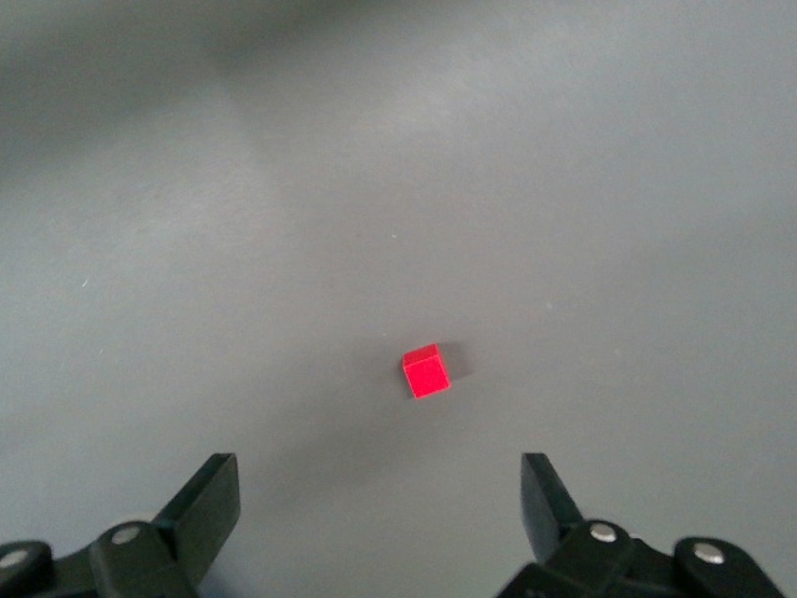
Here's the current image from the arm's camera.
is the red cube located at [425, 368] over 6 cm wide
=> no
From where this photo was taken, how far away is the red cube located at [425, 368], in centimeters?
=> 46.3 cm
